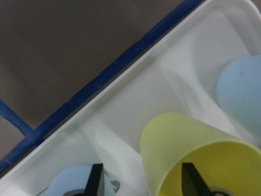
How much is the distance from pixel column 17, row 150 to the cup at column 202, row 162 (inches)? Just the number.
6.3
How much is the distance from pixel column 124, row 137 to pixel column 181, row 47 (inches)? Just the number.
3.7
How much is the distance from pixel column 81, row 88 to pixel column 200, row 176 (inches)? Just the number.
4.4
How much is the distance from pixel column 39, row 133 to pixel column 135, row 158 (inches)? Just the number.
3.5
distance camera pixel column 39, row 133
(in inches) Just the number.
7.6
